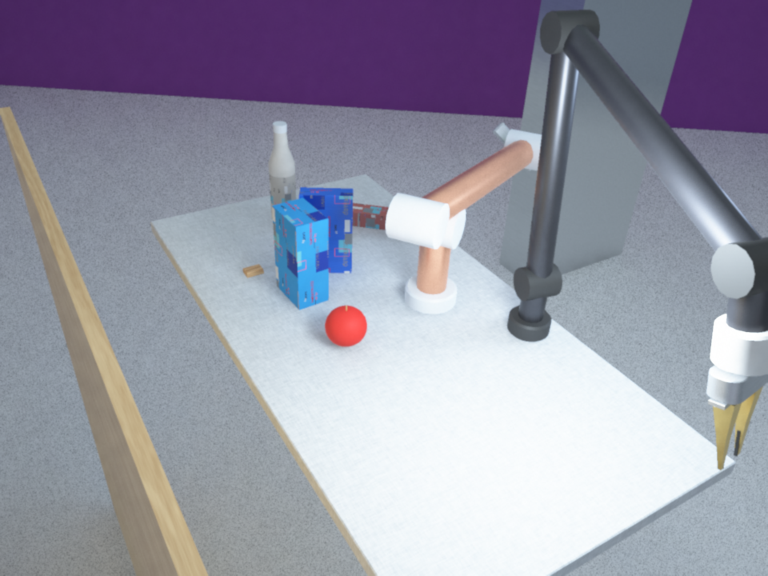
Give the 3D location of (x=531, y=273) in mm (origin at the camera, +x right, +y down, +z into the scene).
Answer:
(262, -26, 1208)

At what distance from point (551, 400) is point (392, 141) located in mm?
3400

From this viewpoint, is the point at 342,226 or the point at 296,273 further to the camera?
the point at 342,226

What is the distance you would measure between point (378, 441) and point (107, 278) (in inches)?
89.19

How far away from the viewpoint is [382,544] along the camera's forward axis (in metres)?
0.90

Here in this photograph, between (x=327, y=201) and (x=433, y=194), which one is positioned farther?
(x=327, y=201)

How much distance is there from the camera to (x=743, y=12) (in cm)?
429.3

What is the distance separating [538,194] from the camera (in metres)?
1.14

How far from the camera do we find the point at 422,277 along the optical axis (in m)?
1.31

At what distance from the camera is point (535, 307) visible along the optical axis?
48.90 inches

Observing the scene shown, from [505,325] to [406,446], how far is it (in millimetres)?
371

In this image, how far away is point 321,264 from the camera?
1296 mm

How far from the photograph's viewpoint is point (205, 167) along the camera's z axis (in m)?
3.91

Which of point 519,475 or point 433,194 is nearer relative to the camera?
point 519,475

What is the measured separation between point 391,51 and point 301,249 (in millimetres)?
3668

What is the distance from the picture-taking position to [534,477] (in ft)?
3.31

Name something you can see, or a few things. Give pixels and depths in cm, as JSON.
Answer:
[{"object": "bottle", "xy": [281, 168], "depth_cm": 152.9}]

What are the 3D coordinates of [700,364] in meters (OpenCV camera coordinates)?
(1.226, 0.296, 2.638)
